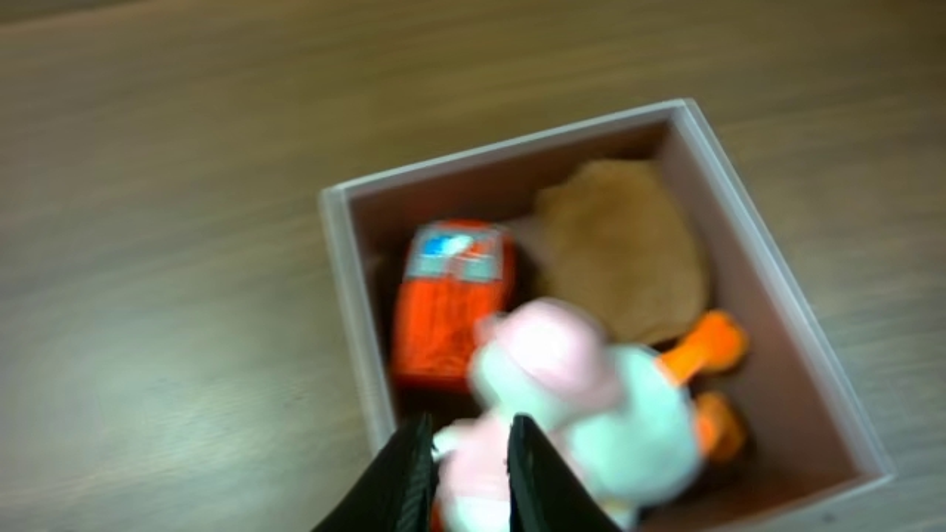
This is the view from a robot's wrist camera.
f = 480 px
how wide the brown plush seen at 625,266 is?
A. 2.3 centimetres
B. 13.4 centimetres
C. 7.5 centimetres
D. 4.2 centimetres
=> C
Would you mind estimating how wide the red toy seen at 458,275 is?
A. 6.7 centimetres
B. 4.7 centimetres
C. 2.3 centimetres
D. 3.3 centimetres
=> B
Measure the red toy seen at 458,275 for me, longest side.
A. 15.0 centimetres
B. 8.6 centimetres
=> B
